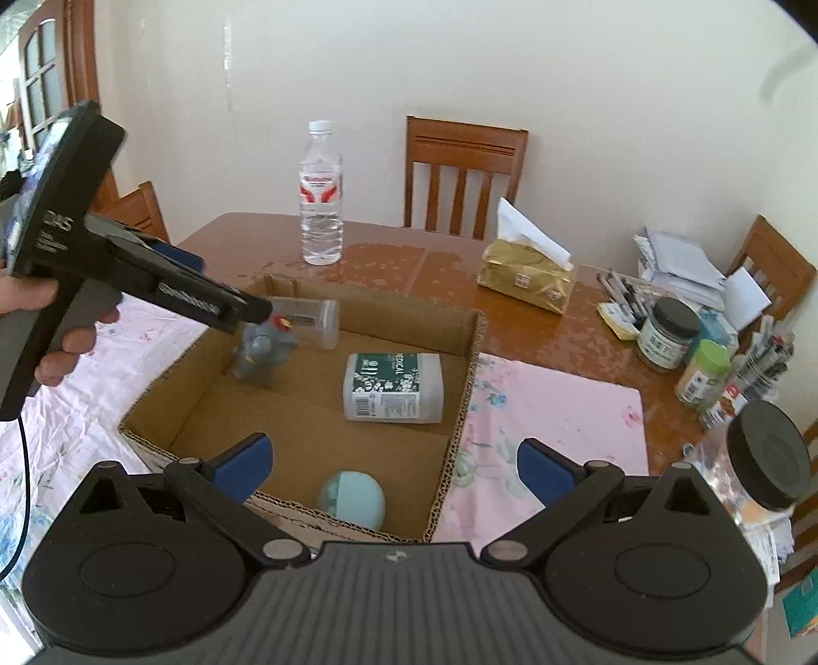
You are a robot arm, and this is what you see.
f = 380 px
the light blue ball @ column 350, row 495–the dark green label @ column 379, row 372 distance (cm)	11.1
the light blue ball depth (from camera) (cm)	26.3
the dark green label - width (cm)	5.6
camera depth of the dark green label (cm)	33.1
